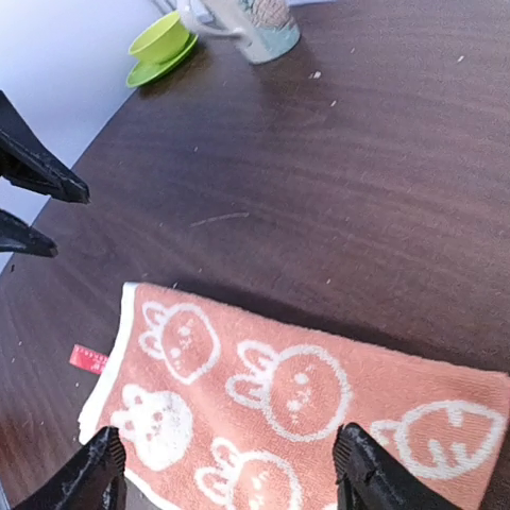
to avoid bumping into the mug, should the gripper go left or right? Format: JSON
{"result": "left"}
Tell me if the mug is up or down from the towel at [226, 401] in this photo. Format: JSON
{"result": "up"}
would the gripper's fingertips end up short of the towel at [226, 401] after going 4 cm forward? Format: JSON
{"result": true}
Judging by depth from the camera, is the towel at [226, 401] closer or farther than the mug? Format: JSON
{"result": "closer"}
